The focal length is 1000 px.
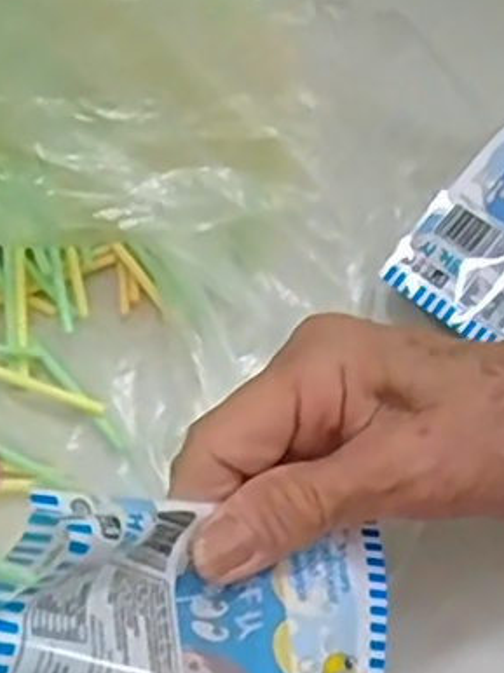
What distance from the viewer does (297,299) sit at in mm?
349

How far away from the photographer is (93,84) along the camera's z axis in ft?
1.115

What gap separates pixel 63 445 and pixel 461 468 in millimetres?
160

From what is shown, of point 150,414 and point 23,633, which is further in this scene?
point 150,414

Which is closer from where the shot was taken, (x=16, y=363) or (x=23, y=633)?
(x=23, y=633)

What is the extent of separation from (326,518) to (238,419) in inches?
1.32

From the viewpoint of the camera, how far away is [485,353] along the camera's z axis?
262mm

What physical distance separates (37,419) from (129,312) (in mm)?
50

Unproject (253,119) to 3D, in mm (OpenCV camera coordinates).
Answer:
(1, -76, 347)

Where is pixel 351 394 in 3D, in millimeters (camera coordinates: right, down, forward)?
(26, 15, 259)

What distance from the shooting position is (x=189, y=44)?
335 mm

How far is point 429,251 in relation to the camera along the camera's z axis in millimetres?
361

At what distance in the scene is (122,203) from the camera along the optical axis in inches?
12.87

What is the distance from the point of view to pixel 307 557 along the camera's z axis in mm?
267

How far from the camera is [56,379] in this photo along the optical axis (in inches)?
14.65

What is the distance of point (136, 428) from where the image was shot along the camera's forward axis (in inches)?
13.98

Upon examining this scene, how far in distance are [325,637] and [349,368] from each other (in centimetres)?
6.7

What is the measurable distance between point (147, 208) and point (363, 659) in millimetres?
154

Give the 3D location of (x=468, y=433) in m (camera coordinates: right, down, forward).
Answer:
(0.055, 0.025, 0.253)
